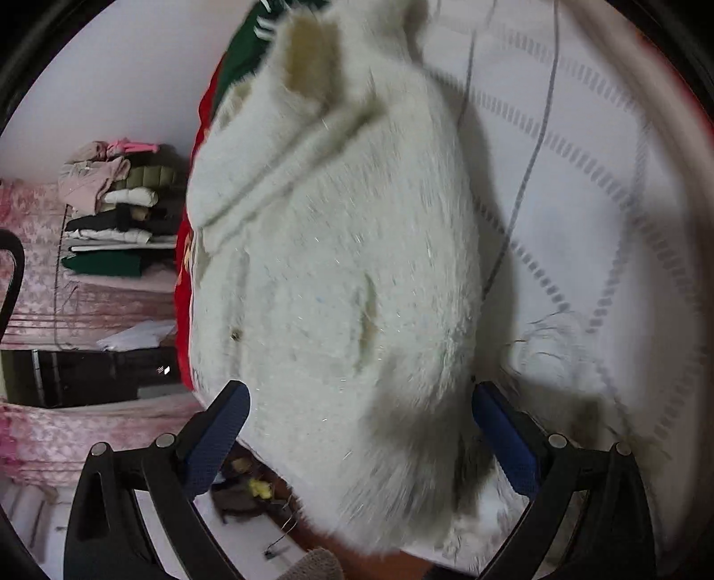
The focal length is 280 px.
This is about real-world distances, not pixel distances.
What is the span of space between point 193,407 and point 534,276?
214.8 cm

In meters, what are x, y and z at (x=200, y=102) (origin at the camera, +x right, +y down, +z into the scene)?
(-0.718, -0.910, 0.836)

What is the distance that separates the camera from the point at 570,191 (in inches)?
2.70

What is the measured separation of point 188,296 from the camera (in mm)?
620

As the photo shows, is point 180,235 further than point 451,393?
Yes

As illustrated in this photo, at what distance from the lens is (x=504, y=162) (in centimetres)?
8.6

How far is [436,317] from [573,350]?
5.3 cm

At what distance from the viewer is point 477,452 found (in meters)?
0.097

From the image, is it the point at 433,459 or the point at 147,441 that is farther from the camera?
the point at 147,441

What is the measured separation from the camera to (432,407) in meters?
0.096

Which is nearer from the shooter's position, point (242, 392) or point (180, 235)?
point (242, 392)

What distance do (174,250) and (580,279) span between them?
71.69 inches

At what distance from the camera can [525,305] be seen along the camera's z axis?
86 mm

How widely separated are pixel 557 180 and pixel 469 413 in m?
0.097

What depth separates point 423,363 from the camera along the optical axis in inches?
3.90

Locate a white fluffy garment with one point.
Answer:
(338, 277)

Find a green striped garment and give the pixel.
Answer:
[245, 58]

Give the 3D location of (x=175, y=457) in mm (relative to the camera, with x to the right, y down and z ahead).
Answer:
(-51, 43, 55)

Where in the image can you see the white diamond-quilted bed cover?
(602, 188)

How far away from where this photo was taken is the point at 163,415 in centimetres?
149.1
